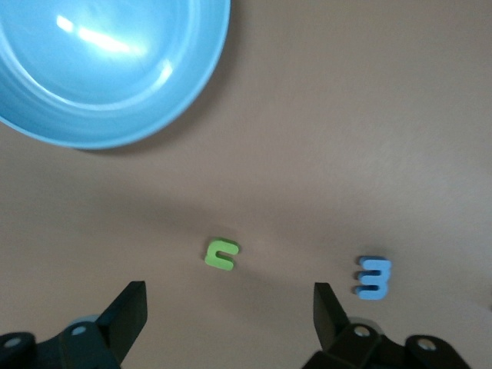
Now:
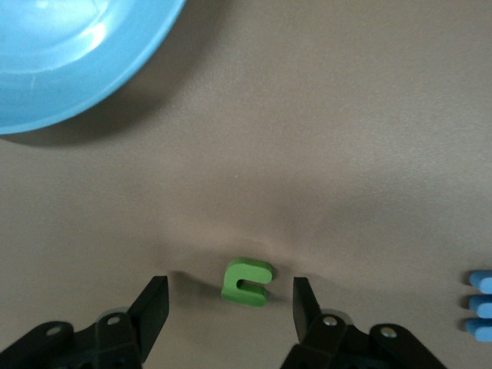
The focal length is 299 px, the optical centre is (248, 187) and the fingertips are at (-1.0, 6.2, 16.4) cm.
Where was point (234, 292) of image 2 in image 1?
[213, 258]
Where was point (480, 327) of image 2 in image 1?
[361, 291]
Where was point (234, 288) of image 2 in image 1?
[213, 256]
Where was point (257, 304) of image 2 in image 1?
[227, 267]
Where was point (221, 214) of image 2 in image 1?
[209, 208]
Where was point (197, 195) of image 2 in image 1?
[194, 195]
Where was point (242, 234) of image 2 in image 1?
[222, 223]
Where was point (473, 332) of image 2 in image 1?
[358, 294]
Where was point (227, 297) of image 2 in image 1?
[208, 261]
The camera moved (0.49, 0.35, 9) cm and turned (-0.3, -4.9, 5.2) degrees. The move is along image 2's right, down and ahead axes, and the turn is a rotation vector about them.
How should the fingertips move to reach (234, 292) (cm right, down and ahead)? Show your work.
Same point in image 1: (213, 258)
Lens distortion: small
Without the rotation = (213, 258) rotated by (0.3, 4.9, -5.2) degrees = (245, 258)
Disparity in y = 258 − 292 = -34 px
Pixels from centre = 258 − 187 = 71 px
Depth = (focal length × move down − pixels from centre × move ahead) / disparity = (299 × 0.35 − 71 × 9) / (-34) = (104.65 − 639) / (-34) = -534.35 / (-34) = 15.7 cm
Right of the camera = (x − centre x) × depth / focal length = (234 − 248) × 15.7 / 299 = -0.7 cm
Down from the camera = (y − centre y) × depth / focal length = (292 − 187) × 15.7 / 299 = 5.5 cm
From the fingertips = (right, down, depth) − fingertips = (-0.7, 5.5, 15.7) − (-1.0, 6.2, 16.4) = (0.3, -0.7, -0.7) cm
Between the fingers? yes
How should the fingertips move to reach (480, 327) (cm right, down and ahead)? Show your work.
Same point in image 1: (361, 291)
Lens distortion: small
Without the rotation = (361, 291) rotated by (0.3, 4.9, -5.2) degrees = (400, 281)
Disparity in x = 400 − 480 = -80 px
Pixels from centre = 400 − 248 = 152 px
Depth = (focal length × move right − pixels from centre × move ahead) / disparity = (299 × 0.49 − 152 × 9) / (-80) = (146.51 − 1368) / (-80) = -1221.49 / (-80) = 15.3 cm
Right of the camera = (x − centre x) × depth / focal length = (480 − 248) × 15.3 / 299 = 11.9 cm
Down from the camera = (y − centre y) × depth / focal length = (327 − 187) × 15.3 / 299 = 7.2 cm
From the fingertips = (right, down, depth) − fingertips = (11.9, 7.2, 15.3) − (-1.0, 6.2, 16.4) = (12.9, 1.0, -1.1) cm
Between the fingers? no
